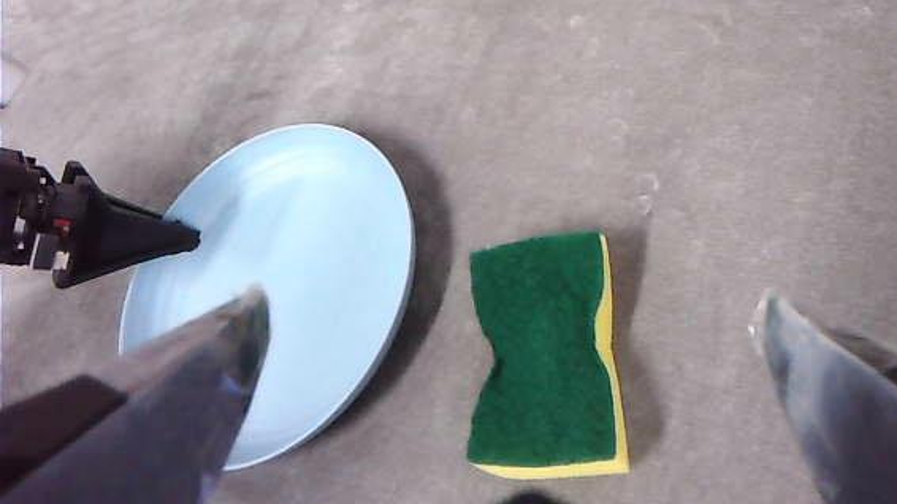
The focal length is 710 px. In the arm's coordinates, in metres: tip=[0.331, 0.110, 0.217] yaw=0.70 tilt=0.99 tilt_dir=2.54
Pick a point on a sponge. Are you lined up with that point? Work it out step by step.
Sponge: at (547, 419)
Where the gripper would land, going straight down: (702, 488)
Error right in the picture ≈ -0.055 m
Error up in the picture ≈ 0.024 m
Picture right, in the arm's axes = (cos(yaw), sin(yaw)) = (cos(0.70), sin(0.70)) = (0.765, 0.644)
Picture up, in the arm's axes = (-sin(yaw), cos(yaw)) = (-0.644, 0.765)
Move = error right * picture right + error up * picture up = -0.055 * (0.765, 0.644) + 0.024 * (-0.644, 0.765) = (-0.058, -0.017) m
New position = tip + move = (0.331, 0.110) + (-0.058, -0.017) = (0.273, 0.093) m
Length of the move = sqrt((-0.058)^2 + (-0.017)^2) = 0.060 m
Lined up (within 0.02 m)? 0.060 >= 0.02, so no
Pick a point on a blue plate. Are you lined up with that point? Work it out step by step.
Blue plate: at (301, 214)
Where the gripper would land, going straight down: (702, 488)
Error right in the picture ≈ -0.223 m
Error up in the picture ≈ 0.165 m
Picture right, in the arm's axes = (cos(yaw), sin(yaw)) = (cos(0.70), sin(0.70)) = (0.765, 0.644)
Picture up, in the arm's axes = (-sin(yaw), cos(yaw)) = (-0.644, 0.765)
Move = error right * picture right + error up * picture up = -0.223 * (0.765, 0.644) + 0.165 * (-0.644, 0.765) = (-0.277, -0.017) m
New position = tip + move = (0.331, 0.110) + (-0.277, -0.017) = (0.054, 0.093) m
Length of the move = sqrt((-0.277)^2 + (-0.017)^2) = 0.278 m
Lined up (within 0.02 m)? 0.278 >= 0.02, so no
